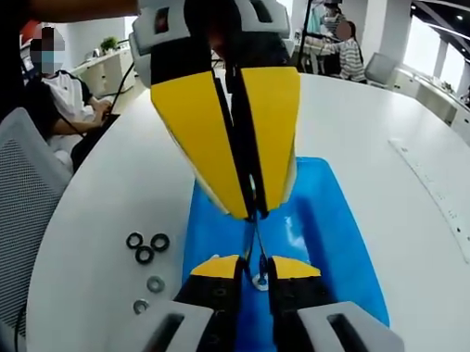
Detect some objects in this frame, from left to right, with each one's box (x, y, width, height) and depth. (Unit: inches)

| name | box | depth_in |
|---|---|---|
| white cabinet | [70, 49, 65, 49] | 89.9 |
| black rubber ring | [126, 233, 18, 16] | 6.1 |
| silver metal washer | [133, 299, 16, 16] | 4.4 |
| black rubber ring | [135, 245, 20, 20] | 5.8 |
| silver metal washer | [146, 276, 19, 18] | 5.1 |
| silver metal washer | [252, 273, 17, 18] | 5.5 |
| gray mesh chair | [364, 53, 34, 36] | 63.7 |
| white cabinet | [392, 71, 29, 27] | 87.0 |

